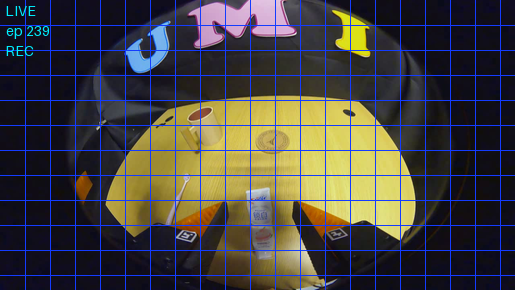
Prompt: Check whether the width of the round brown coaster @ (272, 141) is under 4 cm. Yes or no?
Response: No

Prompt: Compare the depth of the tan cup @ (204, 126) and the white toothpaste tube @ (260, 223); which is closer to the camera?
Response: The white toothpaste tube

